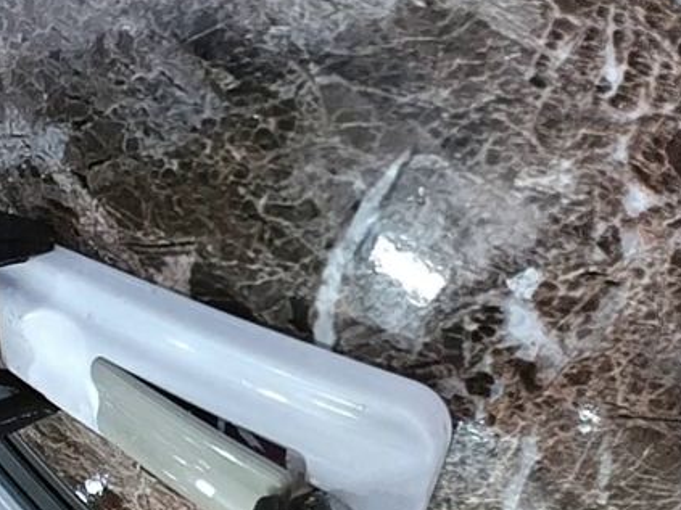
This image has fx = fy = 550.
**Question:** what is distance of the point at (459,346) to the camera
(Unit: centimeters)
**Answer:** It's about 10.3 centimeters away.

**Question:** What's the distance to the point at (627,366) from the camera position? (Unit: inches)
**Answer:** Roughly 3.6 inches.

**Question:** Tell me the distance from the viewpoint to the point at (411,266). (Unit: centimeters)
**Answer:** 10.2 centimeters, roughly.

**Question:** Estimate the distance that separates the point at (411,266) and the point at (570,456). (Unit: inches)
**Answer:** Around 2.0 inches, point to point.

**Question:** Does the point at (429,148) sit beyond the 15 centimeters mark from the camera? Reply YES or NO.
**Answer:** NO.

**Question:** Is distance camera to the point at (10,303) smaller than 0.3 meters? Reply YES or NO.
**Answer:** YES.

